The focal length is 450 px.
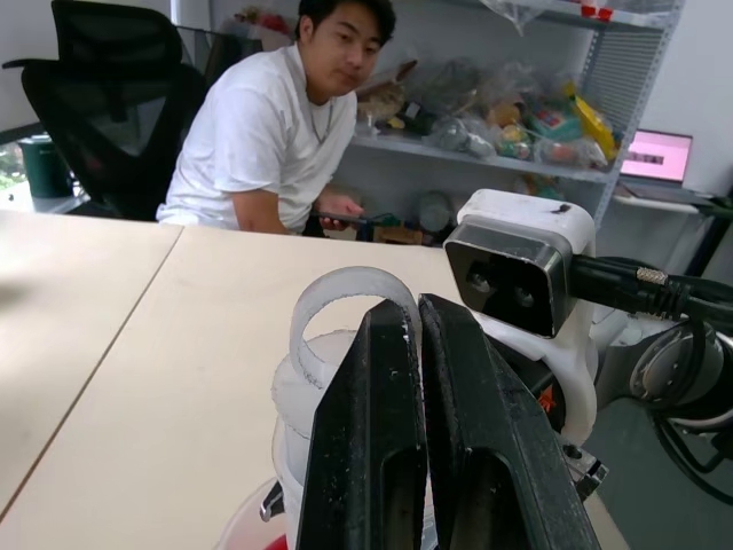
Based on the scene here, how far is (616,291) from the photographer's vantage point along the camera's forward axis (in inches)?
5.36

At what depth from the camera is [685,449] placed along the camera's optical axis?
0.31 m

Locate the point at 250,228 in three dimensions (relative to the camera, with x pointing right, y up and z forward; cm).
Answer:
(-23.3, 9.6, 88.7)

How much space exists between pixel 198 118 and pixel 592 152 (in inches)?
49.75

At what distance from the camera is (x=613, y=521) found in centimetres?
31.1

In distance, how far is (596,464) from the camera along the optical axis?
14.0 centimetres

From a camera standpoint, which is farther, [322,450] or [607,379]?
[607,379]

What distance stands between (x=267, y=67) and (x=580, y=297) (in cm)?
85.3

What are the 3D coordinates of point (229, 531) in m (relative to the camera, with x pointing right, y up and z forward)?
(-0.059, -0.107, 0.187)

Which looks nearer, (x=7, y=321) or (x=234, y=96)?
(x=7, y=321)

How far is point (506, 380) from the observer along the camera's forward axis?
7.1 cm

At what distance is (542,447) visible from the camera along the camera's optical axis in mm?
61

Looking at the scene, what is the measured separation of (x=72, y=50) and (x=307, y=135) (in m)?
0.55

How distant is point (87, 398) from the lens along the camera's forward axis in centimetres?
33.6

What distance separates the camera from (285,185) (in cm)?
96.2

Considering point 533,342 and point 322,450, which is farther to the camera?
point 533,342

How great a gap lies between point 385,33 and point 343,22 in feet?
0.30

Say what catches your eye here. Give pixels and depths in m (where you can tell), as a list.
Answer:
- person (275, 126): 0.858 m
- ring (330, 297)
